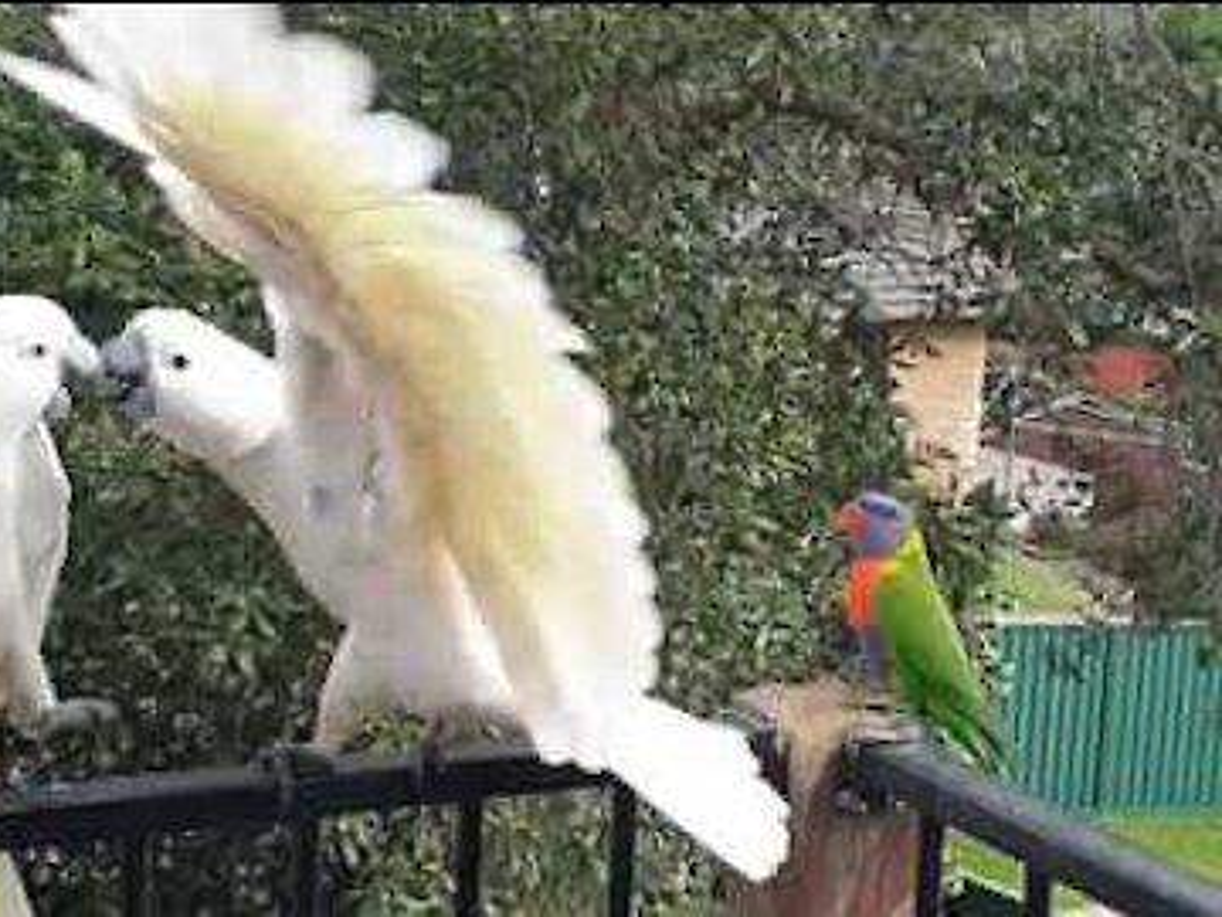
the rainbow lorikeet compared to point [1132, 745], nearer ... The rainbow lorikeet
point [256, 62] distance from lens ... 1.96 m
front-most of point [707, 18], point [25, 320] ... Point [25, 320]
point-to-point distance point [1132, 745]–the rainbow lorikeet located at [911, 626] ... 1.52 m
